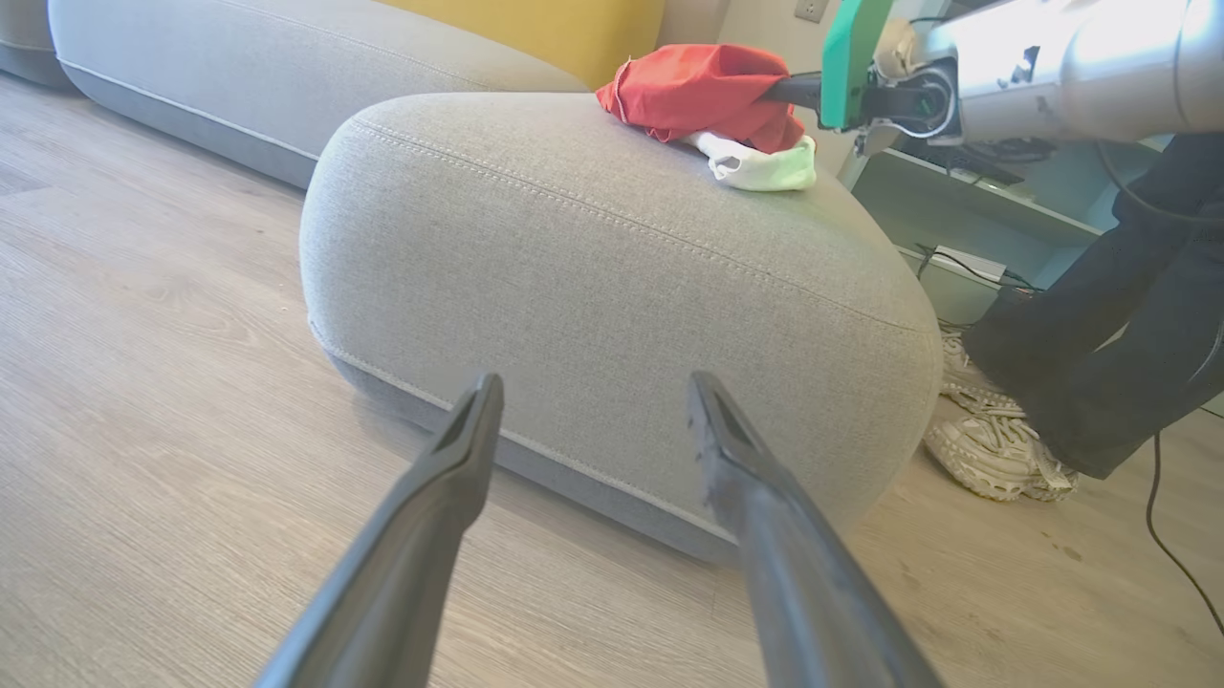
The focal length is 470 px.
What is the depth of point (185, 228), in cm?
76.5
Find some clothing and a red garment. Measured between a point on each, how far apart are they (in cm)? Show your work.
Clothing: at (1098, 393), depth ≈ 68.0 cm
Red garment: at (682, 92), depth ≈ 41.2 cm
Gap in the image plane ≈ 74.8 cm
Depth gap = 68.0 − 41.2 = 26.8 cm
Distance = √(gap in the image plane² + depth gap²) = √(74.8² + 26.8²) = 79.5 cm
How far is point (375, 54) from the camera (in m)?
0.781
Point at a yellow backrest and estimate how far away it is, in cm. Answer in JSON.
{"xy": [584, 34], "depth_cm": 115.9}
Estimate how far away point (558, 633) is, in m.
0.414
